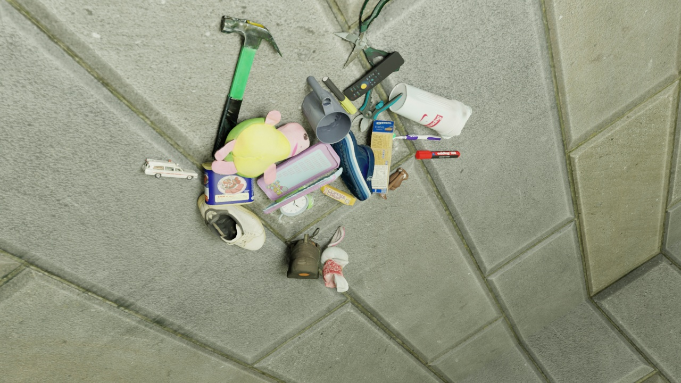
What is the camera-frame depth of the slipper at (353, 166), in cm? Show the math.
Opposite edges: (349, 131), (368, 198)
Physical size parallel to the image plane ≈ 17.3 cm
Size in the image = sqrt((368 - 349)^2 + (198 - 131)^2) = 70 px
Focal length ≈ 490 px
Distance = focal length * physical size / size in the image = 490 * 17.3 / 70 = 121.1 cm
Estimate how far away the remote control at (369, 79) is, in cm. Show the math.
Opposite edges: (348, 98), (401, 56)
Physical size parallel to the image plane ≈ 15.4 cm
Size in the image = sqrt((401 - 348)^2 + (98 - 56)^2) = 68 px
Distance = focal length * physical size / size in the image = 490 * 15.4 / 68 = 111.0 cm
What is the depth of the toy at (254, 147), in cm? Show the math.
Opposite edges: (216, 173), (278, 111)
Physical size parallel to the image plane ≈ 19.3 cm
Size in the image = sqrt((278 - 216)^2 + (173 - 111)^2) = 88 px
Distance = focal length * physical size / size in the image = 490 * 19.3 / 88 = 107.5 cm
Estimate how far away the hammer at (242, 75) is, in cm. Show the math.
Opposite edges: (223, 16), (214, 154)
Physical size parallel to the image plane ≈ 28.9 cm
Size in the image = sqrt((223 - 214)^2 + (154 - 16)^2) = 138 px
Distance = focal length * physical size / size in the image = 490 * 28.9 / 138 = 102.6 cm
